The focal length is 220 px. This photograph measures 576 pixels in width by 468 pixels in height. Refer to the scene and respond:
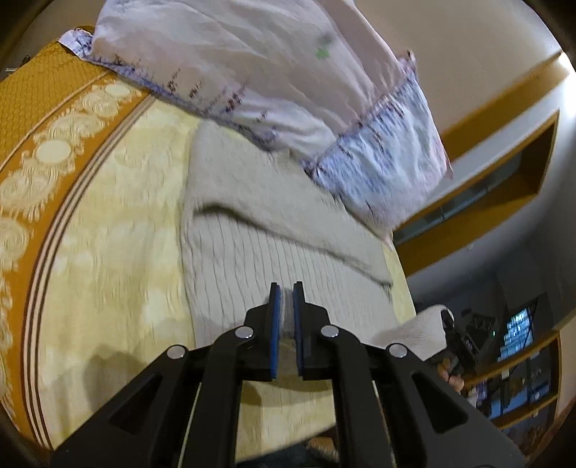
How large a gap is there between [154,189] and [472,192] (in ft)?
7.130

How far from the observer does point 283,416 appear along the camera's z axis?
161 millimetres

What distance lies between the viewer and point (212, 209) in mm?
228

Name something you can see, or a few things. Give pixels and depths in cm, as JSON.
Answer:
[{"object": "pillows", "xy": [251, 72], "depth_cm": 26.3}, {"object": "yellow bedspread", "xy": [118, 222], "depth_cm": 14.3}, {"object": "ribbed beige sweater", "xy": [288, 230], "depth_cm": 31.8}]

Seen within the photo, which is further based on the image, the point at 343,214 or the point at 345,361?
the point at 343,214

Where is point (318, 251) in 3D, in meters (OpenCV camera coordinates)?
(0.051, 0.026, 0.356)

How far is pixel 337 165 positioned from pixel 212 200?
32.4cm

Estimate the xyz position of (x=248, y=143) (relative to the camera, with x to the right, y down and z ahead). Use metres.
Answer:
(-0.065, -0.157, 0.351)

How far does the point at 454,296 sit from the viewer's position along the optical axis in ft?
11.177

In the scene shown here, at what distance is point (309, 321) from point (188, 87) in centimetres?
34.9

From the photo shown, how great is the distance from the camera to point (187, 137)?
254mm

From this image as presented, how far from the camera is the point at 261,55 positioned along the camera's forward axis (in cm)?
24.0

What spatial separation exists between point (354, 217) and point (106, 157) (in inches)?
22.02

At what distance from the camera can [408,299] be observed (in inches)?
26.41

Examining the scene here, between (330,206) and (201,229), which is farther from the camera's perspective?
(330,206)

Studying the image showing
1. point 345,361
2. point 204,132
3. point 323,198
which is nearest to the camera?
point 345,361

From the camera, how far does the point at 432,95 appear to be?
432mm

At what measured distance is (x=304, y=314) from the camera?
3.57 inches
